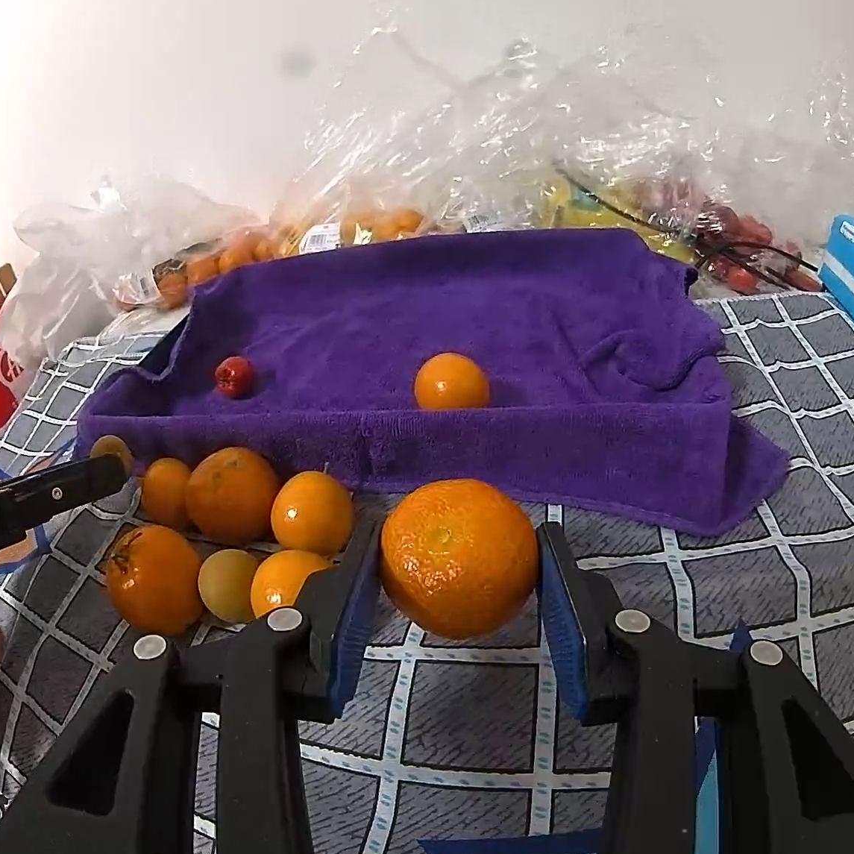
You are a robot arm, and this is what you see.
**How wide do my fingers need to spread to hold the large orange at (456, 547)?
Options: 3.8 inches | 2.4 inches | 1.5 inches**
1.5 inches

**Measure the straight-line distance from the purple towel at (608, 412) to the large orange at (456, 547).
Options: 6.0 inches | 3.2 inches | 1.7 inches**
3.2 inches

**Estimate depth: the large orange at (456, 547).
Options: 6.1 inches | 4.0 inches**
4.0 inches

